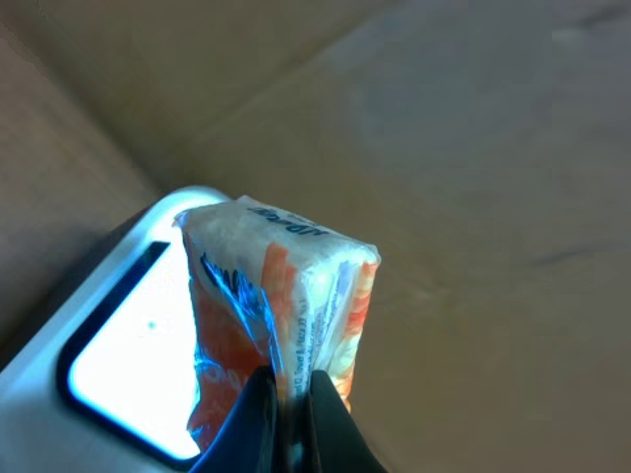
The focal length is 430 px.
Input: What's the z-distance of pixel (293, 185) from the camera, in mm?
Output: About 237 mm.
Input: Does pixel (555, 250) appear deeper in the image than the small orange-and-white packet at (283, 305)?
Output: yes
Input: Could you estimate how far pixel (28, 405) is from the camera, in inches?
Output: Roughly 4.7 in.
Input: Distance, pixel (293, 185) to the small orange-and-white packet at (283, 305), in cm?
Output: About 16.1 cm, straight-line.
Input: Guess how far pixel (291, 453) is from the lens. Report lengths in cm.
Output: Around 7.9 cm.
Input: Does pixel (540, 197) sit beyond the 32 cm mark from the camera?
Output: no
